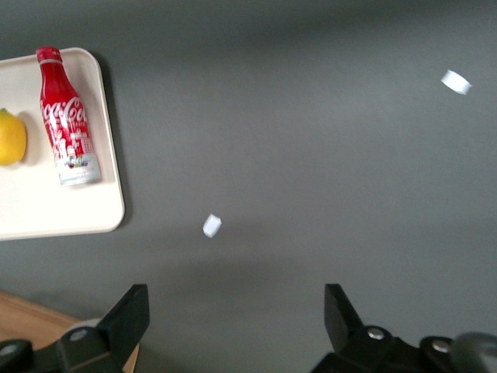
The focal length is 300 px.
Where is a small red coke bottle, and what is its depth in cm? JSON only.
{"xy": [67, 116], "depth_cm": 40.8}
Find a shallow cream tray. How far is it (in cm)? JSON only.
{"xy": [46, 222], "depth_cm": 47.3}
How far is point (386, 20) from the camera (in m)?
0.379
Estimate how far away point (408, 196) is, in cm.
40.4
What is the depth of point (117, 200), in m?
0.453
